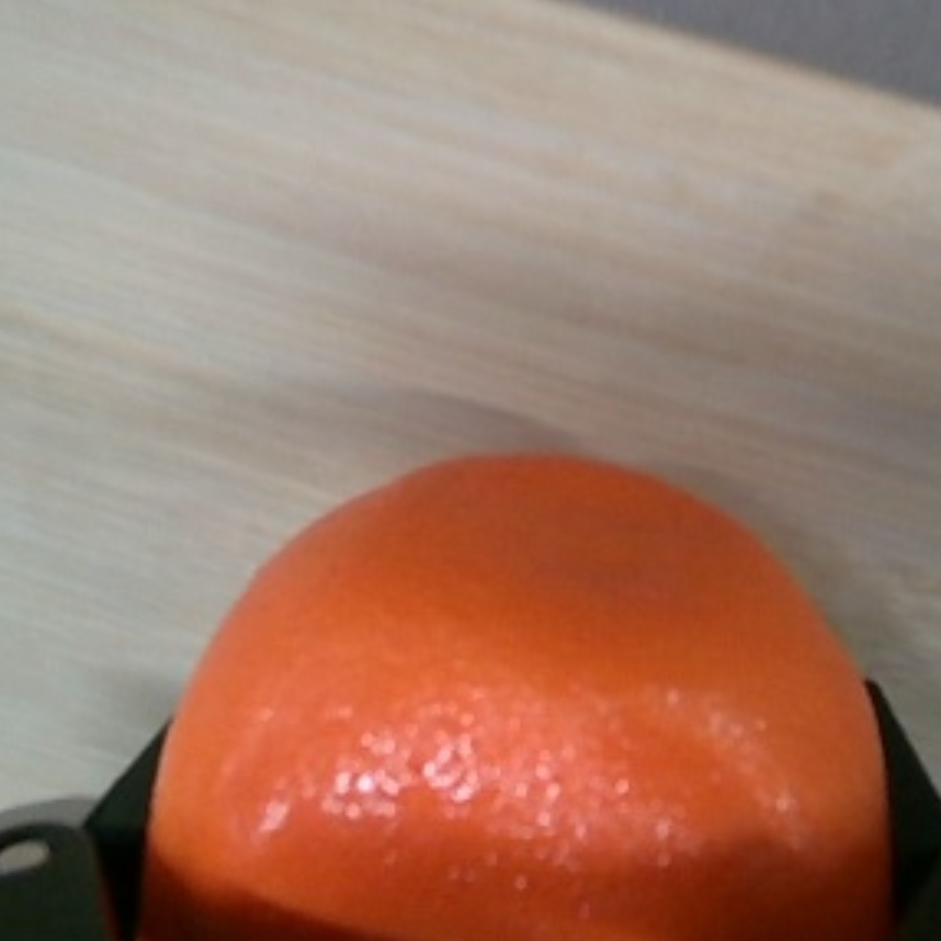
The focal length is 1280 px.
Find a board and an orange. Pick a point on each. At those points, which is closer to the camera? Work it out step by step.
Board: pixel (47, 218), depth ≈ 15.9 cm
Orange: pixel (524, 771), depth ≈ 10.9 cm
Depths: 10.9 < 15.9
Closer to the camera: orange
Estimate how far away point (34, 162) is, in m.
0.158
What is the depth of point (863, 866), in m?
0.118
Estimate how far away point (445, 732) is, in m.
0.111
